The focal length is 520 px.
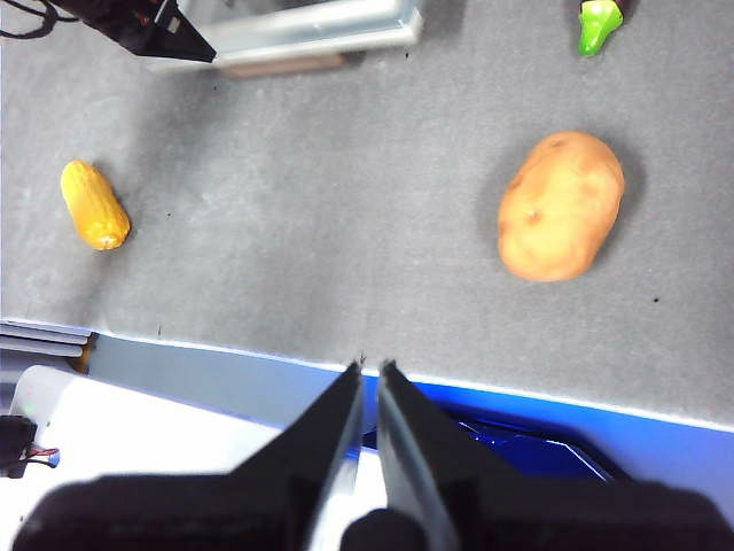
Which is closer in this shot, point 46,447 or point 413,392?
point 413,392

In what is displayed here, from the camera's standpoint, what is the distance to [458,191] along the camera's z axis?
14.93 inches

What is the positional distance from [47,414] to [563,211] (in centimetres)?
53.5

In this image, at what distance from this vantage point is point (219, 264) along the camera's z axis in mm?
473

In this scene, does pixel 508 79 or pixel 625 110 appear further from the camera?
pixel 508 79

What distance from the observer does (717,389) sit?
11.05 inches

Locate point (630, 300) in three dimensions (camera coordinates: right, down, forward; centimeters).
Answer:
(15.2, 1.6, 31.1)

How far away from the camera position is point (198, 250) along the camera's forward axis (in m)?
0.490

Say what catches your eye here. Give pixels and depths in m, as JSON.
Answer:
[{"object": "potato", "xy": [561, 206], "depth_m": 0.284}, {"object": "corn cob", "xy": [95, 206], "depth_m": 0.522}]

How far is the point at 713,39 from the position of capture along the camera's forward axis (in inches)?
12.64

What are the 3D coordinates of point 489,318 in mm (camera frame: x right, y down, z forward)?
(76, 30, 347)

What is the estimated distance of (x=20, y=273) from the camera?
24.49 inches

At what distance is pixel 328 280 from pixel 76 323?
313mm

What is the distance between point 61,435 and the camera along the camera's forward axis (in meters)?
0.517

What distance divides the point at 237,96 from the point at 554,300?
364mm

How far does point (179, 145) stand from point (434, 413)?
20.20 inches

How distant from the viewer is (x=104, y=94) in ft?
2.045

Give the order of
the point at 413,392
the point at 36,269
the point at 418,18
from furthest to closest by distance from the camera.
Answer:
the point at 36,269 → the point at 418,18 → the point at 413,392
